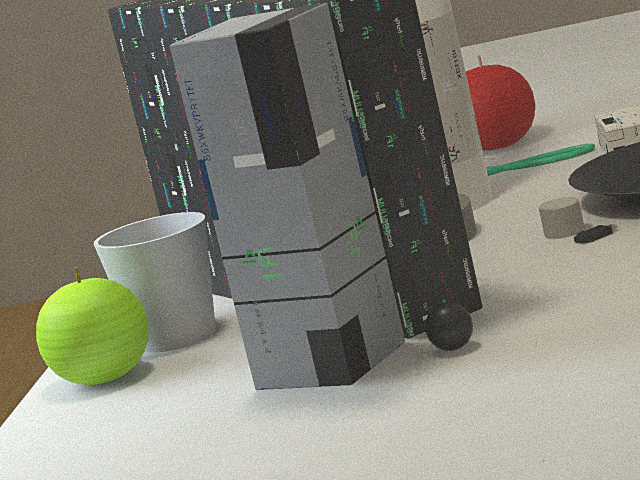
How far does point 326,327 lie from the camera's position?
116.4cm

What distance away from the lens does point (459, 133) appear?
4.960 feet

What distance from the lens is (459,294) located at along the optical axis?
4.101 feet

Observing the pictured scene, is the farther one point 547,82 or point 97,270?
point 97,270

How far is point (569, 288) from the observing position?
126.0 centimetres

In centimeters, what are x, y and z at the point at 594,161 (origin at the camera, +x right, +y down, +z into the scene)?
(20.6, -5.9, 150.1)

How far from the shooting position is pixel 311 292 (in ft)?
3.809

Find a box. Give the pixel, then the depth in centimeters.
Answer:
[289,197], 114.8 centimeters

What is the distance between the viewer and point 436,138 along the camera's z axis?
48.49 inches

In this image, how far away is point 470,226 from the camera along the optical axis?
1441mm

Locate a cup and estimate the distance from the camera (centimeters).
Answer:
(165, 276), 131.6 centimeters

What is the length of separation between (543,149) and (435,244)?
1.524ft

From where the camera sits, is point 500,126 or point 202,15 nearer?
point 202,15

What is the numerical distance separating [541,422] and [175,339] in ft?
1.204

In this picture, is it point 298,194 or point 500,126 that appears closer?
point 298,194

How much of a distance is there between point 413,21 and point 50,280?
3454 millimetres

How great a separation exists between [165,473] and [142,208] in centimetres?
347.1

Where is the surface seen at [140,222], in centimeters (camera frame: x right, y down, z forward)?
(-12.4, -1.2, 137.7)

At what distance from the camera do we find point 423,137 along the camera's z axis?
4.025 feet
